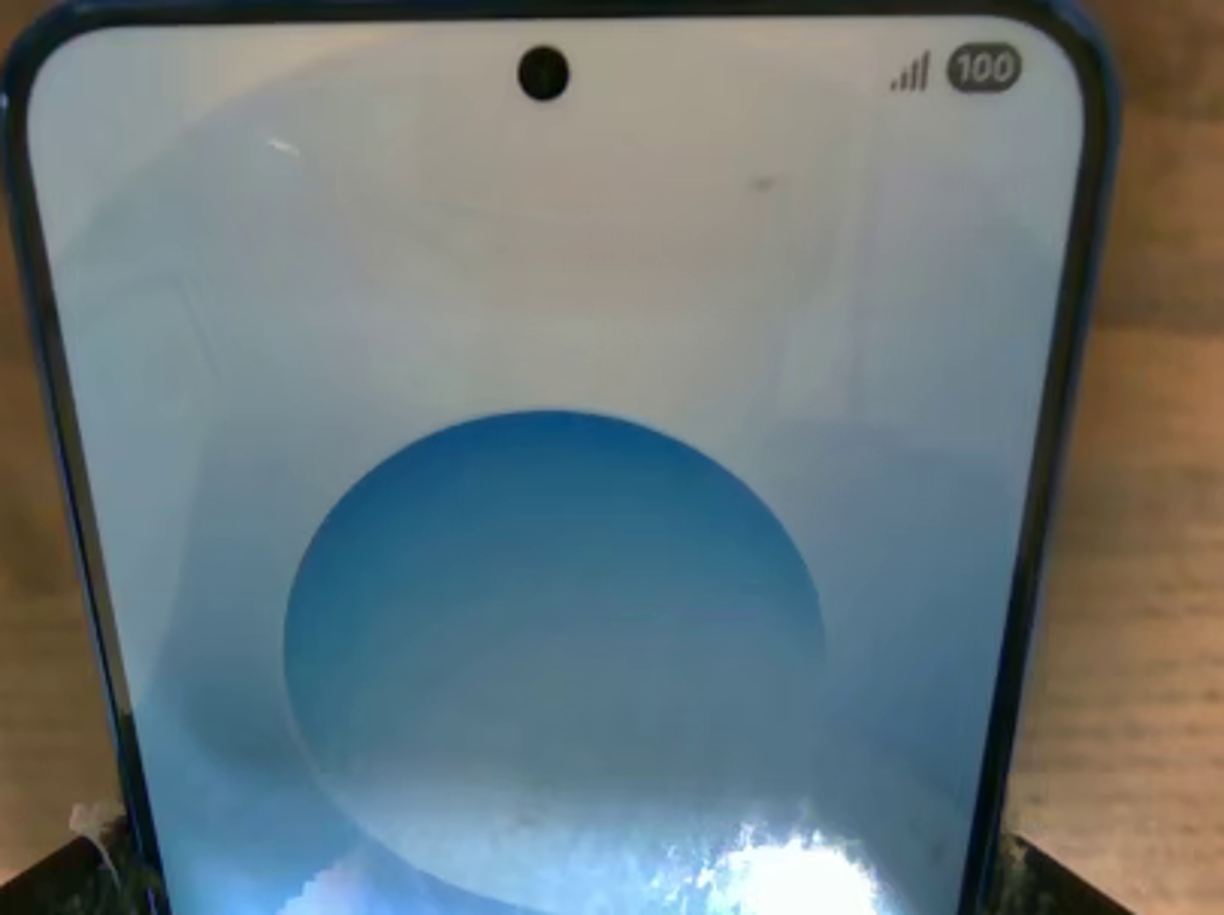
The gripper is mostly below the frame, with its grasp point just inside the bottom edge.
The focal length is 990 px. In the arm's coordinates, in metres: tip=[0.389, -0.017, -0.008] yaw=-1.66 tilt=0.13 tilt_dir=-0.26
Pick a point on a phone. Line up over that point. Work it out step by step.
Phone: at (560, 300)
Going straight down, the gripper lands at: (564, 891)
Offset right in the picture ≈ -0.001 m
Offset up in the picture ≈ 0.056 m
Picture right, in the arm's axes = (cos(yaw), sin(yaw)) = (cos(-1.66), sin(-1.66)) = (-0.089, -0.996)
Picture up, in the arm's axes = (-sin(yaw), cos(yaw)) = (0.996, -0.089)
Move = offset right · picture right + offset up · picture up = -0.001 · (-0.089, -0.996) + 0.056 · (0.996, -0.089) = (0.056, -0.004) m
New position = tip + move = (0.389, -0.017) + (0.056, -0.004) = (0.445, -0.021) m
Length of the move = √(0.056² + (-0.004)²) = 0.056 m
Lined up to begin with (within 0.02 m)? 0.056 ≥ 0.02, so no
